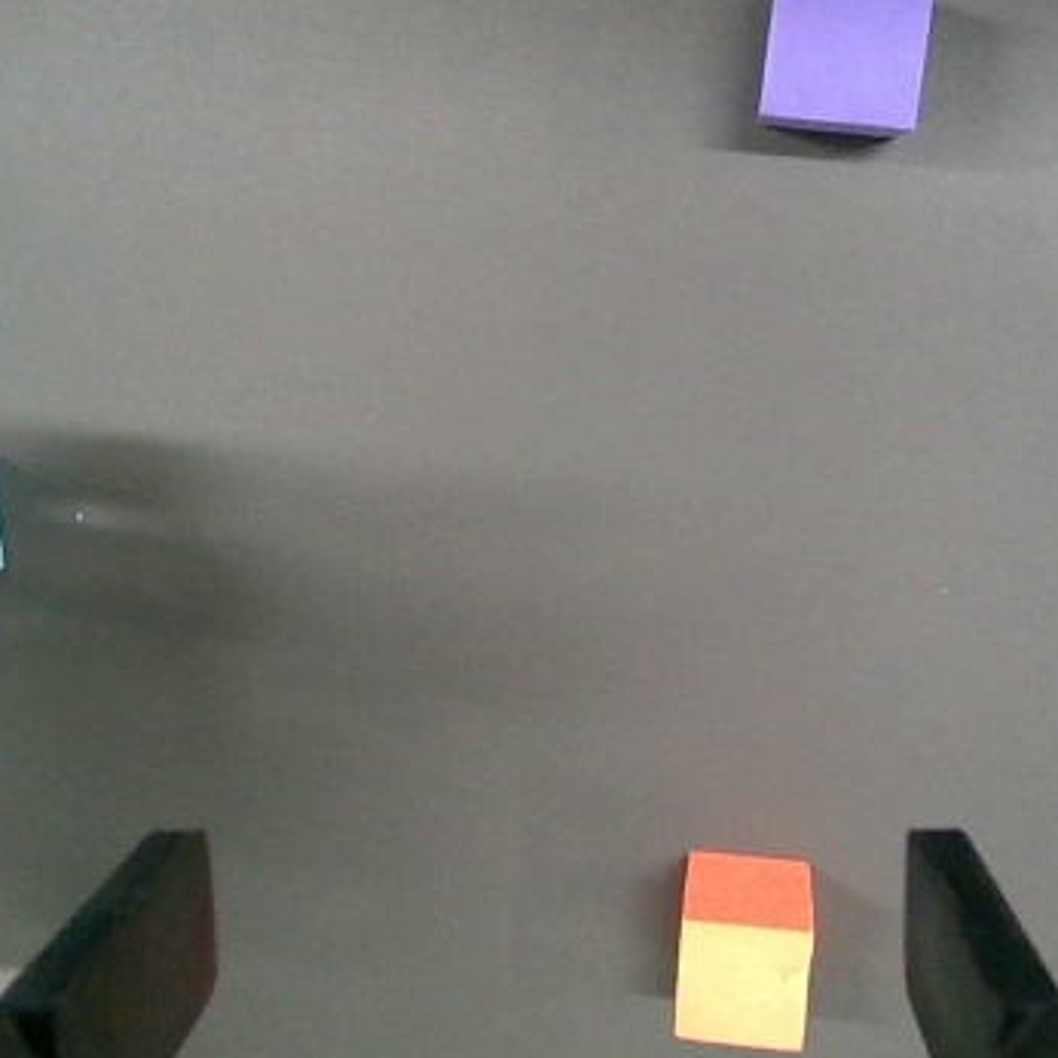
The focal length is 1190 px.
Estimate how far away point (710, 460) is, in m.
0.552
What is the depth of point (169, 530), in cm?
59.3
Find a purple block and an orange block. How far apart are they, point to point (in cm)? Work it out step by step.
Purple block: at (848, 44), depth ≈ 46.1 cm
Orange block: at (747, 946), depth ≈ 54.2 cm
Difference in the image plane ≈ 38.8 cm
Depth difference = 54.2 - 46.1 = 8.1 cm
Straight-line distance = √(difference in the image plane² + depth difference²) = √(38.8² + 8.1²) = 39.6 cm
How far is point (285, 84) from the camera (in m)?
0.541
